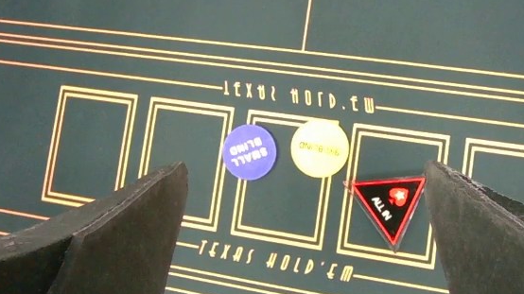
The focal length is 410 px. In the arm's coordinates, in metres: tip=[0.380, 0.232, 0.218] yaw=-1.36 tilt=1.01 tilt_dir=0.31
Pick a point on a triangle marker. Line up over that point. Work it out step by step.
Triangle marker: pixel (387, 198)
Going straight down, the gripper lands at: (340, 197)
Error right in the image ≈ 0.038 m
Error up in the image ≈ -0.001 m
Image right, in the arm's axes = (cos(yaw), sin(yaw)) = (cos(-1.36), sin(-1.36)) = (0.209, -0.978)
Image up, in the arm's axes = (-sin(yaw), cos(yaw)) = (0.978, 0.209)
Move = error right × image right + error up × image up = 0.038 × (0.209, -0.978) + (-0.001) × (0.978, 0.209) = (0.007, -0.037) m
New position = tip + move = (0.380, 0.232) + (0.007, -0.037) = (0.387, 0.195) m
Distance to move = √(0.007² + (-0.037)²) = 0.038 m
Lined up before moving (within 0.02 m)? 0.038 ≥ 0.02, so no
